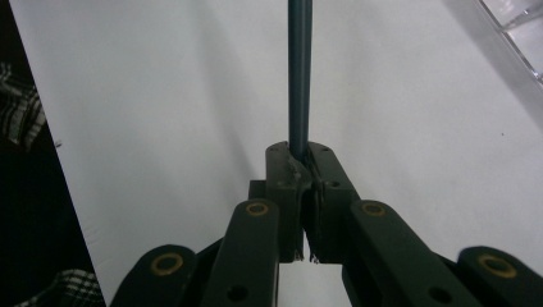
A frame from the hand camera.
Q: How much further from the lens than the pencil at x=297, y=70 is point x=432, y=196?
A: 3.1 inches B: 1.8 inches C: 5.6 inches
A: A: 3.1 inches
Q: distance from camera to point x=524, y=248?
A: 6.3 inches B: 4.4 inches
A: A: 6.3 inches
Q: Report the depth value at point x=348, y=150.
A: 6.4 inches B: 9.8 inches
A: A: 6.4 inches
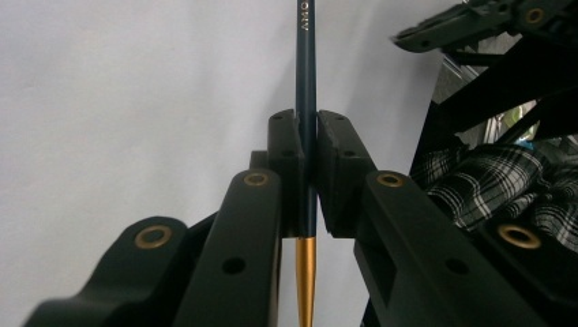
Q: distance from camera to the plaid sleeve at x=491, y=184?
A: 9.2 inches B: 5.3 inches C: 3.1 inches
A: A: 9.2 inches
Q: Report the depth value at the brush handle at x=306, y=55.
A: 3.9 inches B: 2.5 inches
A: A: 3.9 inches
